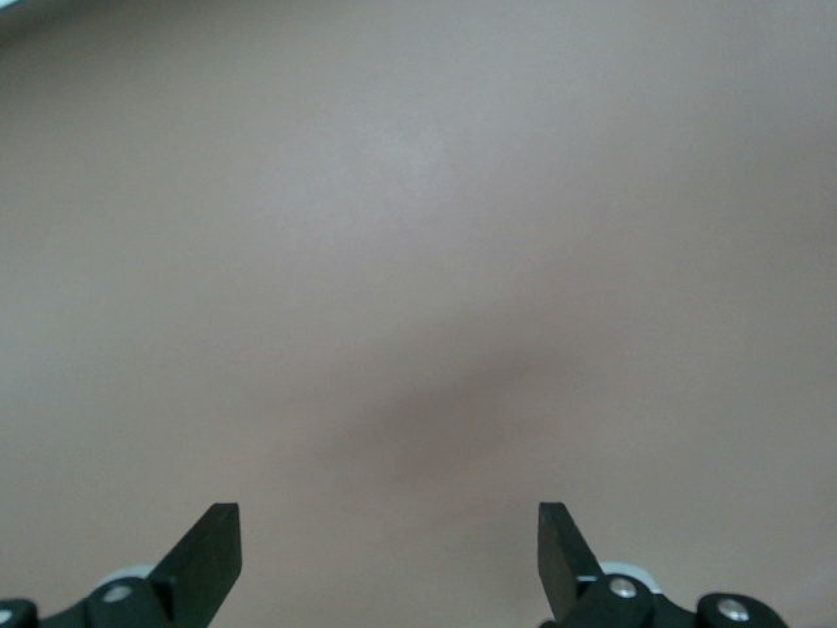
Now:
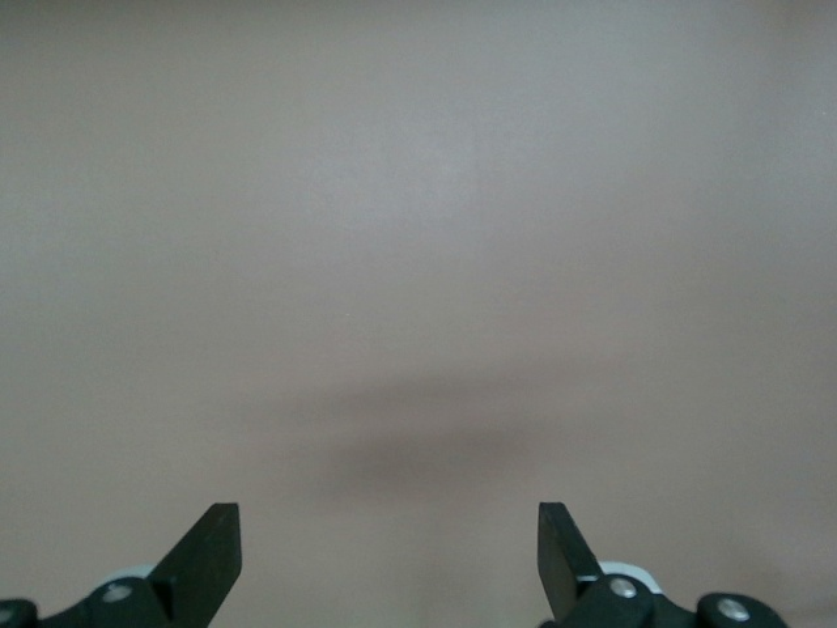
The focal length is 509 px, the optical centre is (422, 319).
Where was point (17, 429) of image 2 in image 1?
[74, 552]
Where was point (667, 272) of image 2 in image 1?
[676, 200]
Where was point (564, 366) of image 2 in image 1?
[595, 330]
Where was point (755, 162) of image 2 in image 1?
[738, 54]
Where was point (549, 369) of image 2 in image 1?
[581, 337]
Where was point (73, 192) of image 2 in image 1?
[48, 307]
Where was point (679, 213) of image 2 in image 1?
[671, 135]
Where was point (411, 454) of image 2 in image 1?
[465, 463]
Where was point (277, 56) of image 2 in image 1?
[203, 103]
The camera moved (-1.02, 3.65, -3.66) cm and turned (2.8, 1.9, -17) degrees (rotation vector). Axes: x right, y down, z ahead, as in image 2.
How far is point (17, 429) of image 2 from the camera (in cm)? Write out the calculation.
Same point in image 1: (74, 552)
Lens distortion: small
With the camera's turn undone = (74, 552) rotated by (-2.8, -1.9, 17) degrees = (-18, 468)
Shift in y = 468 - 429 = 39 px
Pixels from centre = 468 - 319 = 149 px
Depth = (focal length × move down - pixels from centre × move ahead) / shift = (509 × 3.65 - 149 × (-3.66)) / 39 = (1857.85 - (-545.34)) / 39 = 2403.19 / 39 = 61.6 cm
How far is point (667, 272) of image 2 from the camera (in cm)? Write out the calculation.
Same point in image 1: (676, 200)
Lens distortion: small
With the camera's turn undone = (676, 200) rotated by (-2.8, -1.9, 17) degrees = (673, 302)
Shift in y = 302 - 272 = 30 px
Pixels from centre = 302 - 319 = -17 px
Depth = (focal length × move down - pixels from centre × move ahead) / shift = (509 × 3.65 - (-17) × (-3.66)) / 30 = (1857.85 - 62.22) / 30 = 1795.63 / 30 = 59.9 cm
